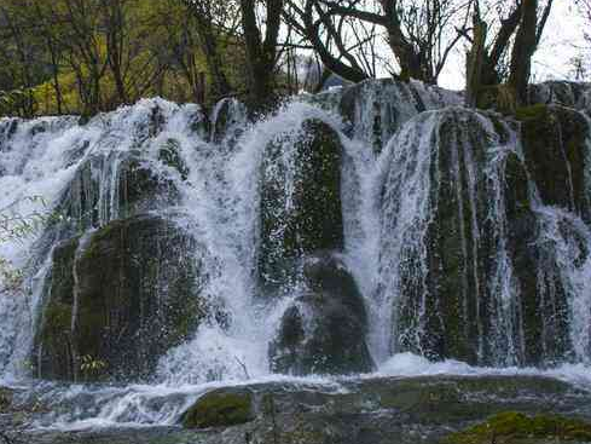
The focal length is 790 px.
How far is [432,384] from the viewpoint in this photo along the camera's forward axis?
29.8 ft

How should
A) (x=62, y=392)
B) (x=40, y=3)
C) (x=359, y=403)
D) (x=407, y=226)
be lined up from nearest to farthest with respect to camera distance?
(x=359, y=403), (x=62, y=392), (x=407, y=226), (x=40, y=3)

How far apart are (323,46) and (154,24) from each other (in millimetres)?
5545

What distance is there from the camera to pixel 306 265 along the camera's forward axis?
1182 centimetres

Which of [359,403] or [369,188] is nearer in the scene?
[359,403]

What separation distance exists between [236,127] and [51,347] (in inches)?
228

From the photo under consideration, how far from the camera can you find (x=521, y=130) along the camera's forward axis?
40.7 ft

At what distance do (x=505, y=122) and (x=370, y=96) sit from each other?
2.87 meters

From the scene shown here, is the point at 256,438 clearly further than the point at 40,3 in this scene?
No

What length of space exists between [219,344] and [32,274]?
381 centimetres

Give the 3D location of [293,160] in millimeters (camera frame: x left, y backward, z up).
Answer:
(42, -13007, 1014)

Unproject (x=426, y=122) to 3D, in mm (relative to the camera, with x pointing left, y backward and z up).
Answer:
(-2019, -12433, 1542)

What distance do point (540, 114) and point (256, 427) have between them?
744 centimetres

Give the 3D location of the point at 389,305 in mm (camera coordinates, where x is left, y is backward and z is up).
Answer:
(-1351, -11614, -1199)

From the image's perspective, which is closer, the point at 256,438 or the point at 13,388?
the point at 256,438

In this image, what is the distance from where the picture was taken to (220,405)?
8142mm

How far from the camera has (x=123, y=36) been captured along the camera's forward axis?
22957 millimetres

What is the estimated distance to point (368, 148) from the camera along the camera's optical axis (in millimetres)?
13881

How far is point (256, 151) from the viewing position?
45.2 feet

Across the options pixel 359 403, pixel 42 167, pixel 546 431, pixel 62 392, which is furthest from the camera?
pixel 42 167

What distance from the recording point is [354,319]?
35.7 ft

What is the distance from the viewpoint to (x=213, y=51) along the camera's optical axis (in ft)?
64.3

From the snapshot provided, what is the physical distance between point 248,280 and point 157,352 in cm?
201
